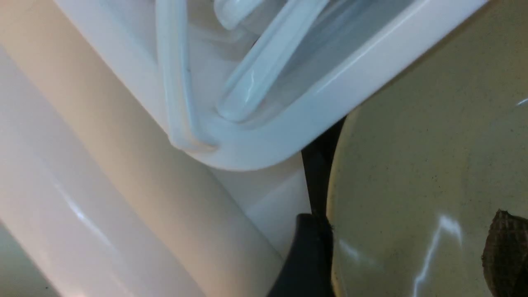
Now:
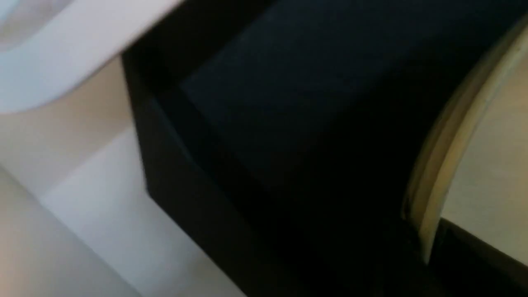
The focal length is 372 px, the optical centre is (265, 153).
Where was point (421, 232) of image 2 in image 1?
on the gripper
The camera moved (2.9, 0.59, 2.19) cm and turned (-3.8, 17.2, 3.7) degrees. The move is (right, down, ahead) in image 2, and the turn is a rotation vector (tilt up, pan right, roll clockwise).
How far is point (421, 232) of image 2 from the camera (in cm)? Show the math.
Match in image 1: it moves with the camera, so can't triangulate
Depth by eye ≈ 10.5 cm
